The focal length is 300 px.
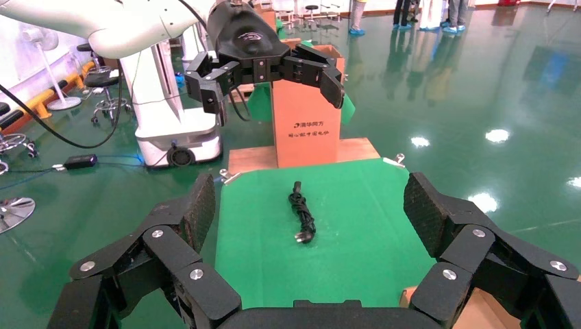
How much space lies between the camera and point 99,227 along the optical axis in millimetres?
1636

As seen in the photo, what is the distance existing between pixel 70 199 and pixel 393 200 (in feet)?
6.384

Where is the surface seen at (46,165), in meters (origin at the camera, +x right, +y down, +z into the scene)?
(-1.806, -0.017, 2.170)

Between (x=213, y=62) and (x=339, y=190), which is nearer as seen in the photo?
(x=213, y=62)

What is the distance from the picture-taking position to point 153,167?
209.5cm

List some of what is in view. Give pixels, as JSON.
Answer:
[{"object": "power cord", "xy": [301, 216]}]

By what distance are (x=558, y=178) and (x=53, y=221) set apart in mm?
2814

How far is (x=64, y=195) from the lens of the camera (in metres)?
1.872

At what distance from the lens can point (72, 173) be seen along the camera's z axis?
2068 mm

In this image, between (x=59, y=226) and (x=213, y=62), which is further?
(x=59, y=226)

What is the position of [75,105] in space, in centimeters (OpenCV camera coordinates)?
(-221.2, -63.7, 301.2)

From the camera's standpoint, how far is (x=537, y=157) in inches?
69.66

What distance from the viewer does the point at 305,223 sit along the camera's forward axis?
2.427 ft

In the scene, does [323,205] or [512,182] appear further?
[512,182]

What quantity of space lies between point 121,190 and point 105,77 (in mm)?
1802

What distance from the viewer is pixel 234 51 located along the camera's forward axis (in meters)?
0.468

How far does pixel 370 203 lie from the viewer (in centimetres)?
81.7

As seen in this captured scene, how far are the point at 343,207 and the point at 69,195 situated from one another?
1.878 m
